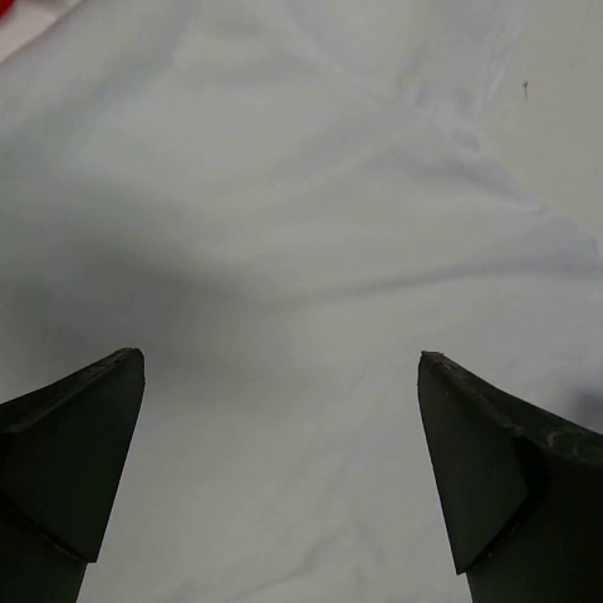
Input: Would moving the gripper 9 cm in its pointing direction leave it still before the white cloth at pixel (248, 191)? True or false?
Output: True
Input: If I wanted my jaws lined up with the white cloth at pixel (248, 191), how far would I slide sideways?
Output: Left by 2.1 cm
